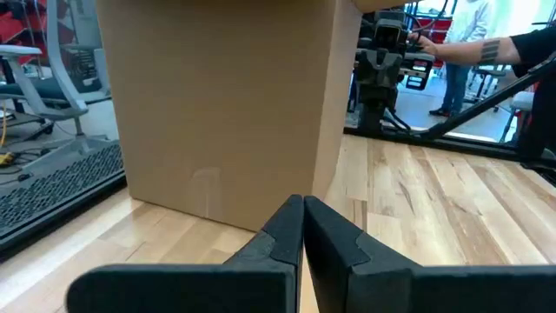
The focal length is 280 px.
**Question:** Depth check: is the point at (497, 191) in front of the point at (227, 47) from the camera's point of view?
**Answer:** Nope

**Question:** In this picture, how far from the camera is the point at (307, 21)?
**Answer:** About 224 mm

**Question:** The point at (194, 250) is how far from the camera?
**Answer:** About 298 mm

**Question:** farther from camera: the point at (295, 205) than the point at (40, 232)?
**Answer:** Nope

